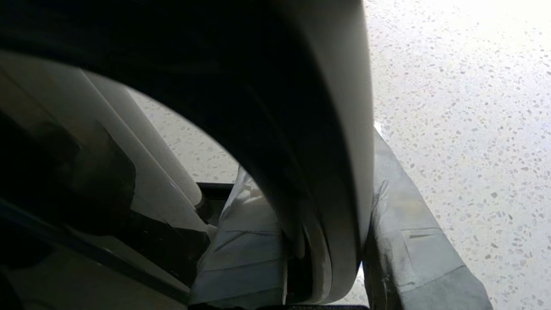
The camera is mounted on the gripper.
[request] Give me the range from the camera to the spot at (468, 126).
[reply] Around 10.8 inches.
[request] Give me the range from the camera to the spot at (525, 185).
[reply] Around 9.5 inches.
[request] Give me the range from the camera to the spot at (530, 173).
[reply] Around 9.7 inches.
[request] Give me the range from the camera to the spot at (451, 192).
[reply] Around 9.7 inches.
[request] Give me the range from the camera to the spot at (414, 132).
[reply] Around 10.9 inches.
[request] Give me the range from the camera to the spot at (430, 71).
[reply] Around 12.2 inches.
